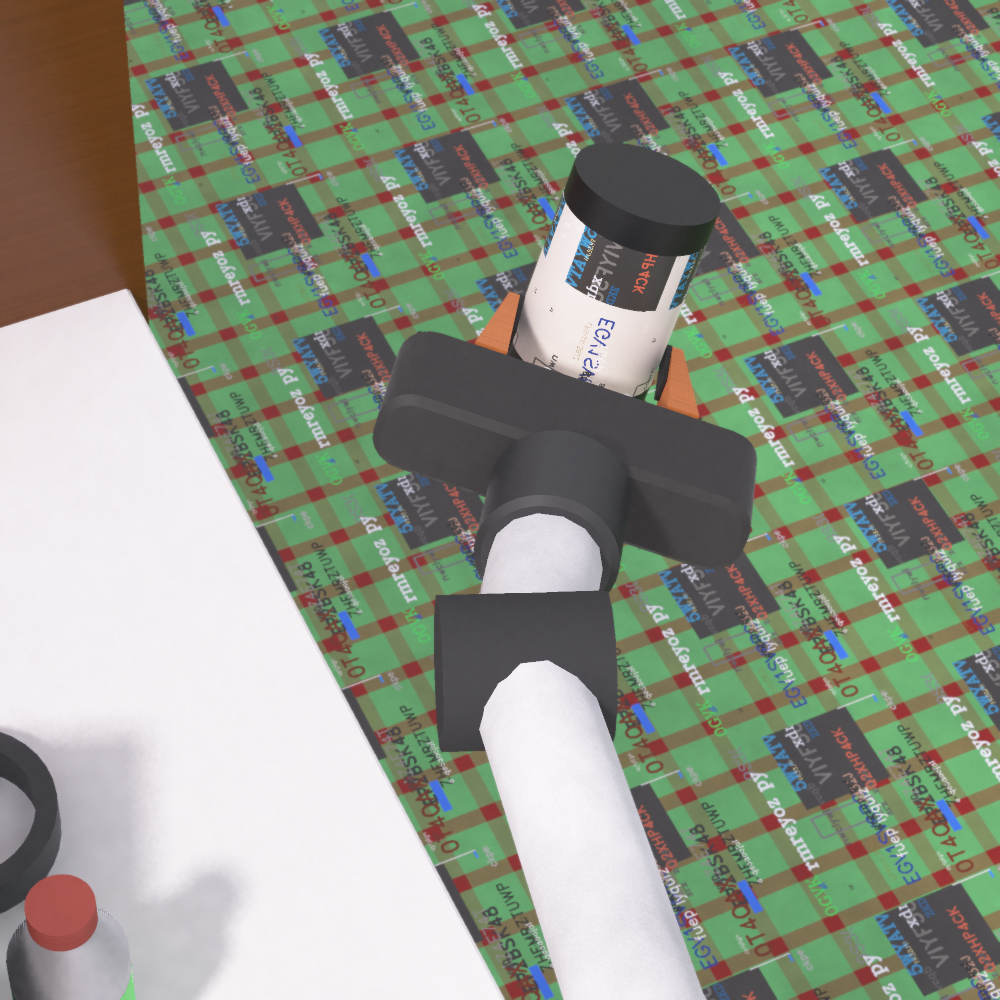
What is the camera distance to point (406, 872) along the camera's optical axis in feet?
4.495

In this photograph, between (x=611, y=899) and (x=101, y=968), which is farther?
(x=101, y=968)

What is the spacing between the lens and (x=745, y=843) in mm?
2428

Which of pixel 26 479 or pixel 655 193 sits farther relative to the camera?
pixel 26 479

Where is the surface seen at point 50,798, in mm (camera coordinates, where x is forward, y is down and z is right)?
(1357, 144, -217)

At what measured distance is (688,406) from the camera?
1.147 m

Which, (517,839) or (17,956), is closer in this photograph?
(517,839)

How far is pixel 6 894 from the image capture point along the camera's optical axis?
1.335m

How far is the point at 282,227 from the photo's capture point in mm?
2851

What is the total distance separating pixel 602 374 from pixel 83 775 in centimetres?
38.1

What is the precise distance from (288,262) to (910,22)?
76.6 centimetres

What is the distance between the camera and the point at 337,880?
1.365 meters

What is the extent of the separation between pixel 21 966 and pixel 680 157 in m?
1.861

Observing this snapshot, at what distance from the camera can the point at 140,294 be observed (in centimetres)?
160.5

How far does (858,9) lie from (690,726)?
973mm

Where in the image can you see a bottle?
(616, 267)

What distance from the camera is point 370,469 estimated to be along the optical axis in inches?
104.85

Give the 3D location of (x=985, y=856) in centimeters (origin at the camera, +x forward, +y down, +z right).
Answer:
(243.1, 30.8, 41.9)
